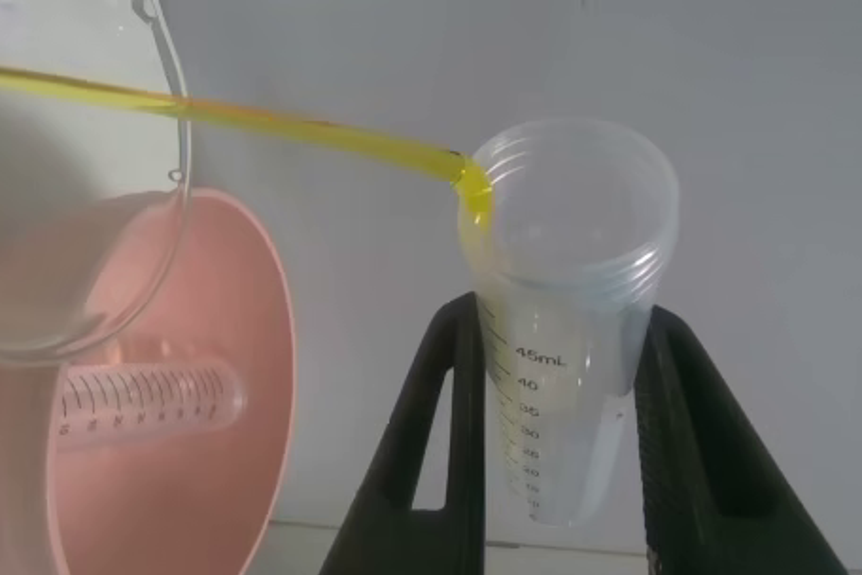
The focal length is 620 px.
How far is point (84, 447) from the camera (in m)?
0.205
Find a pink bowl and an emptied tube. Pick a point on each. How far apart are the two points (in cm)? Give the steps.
Pink bowl: at (104, 536), depth ≈ 22.1 cm
Emptied tube: at (125, 403), depth ≈ 21.4 cm
Offset across the image ≈ 5.1 cm
Depth offset = 22.1 - 21.4 = 0.7 cm
Distance = sqrt(offset across the image^2 + depth offset^2) = sqrt(5.1^2 + 0.7^2) = 5.1 cm
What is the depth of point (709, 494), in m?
0.081
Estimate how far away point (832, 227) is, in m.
0.300
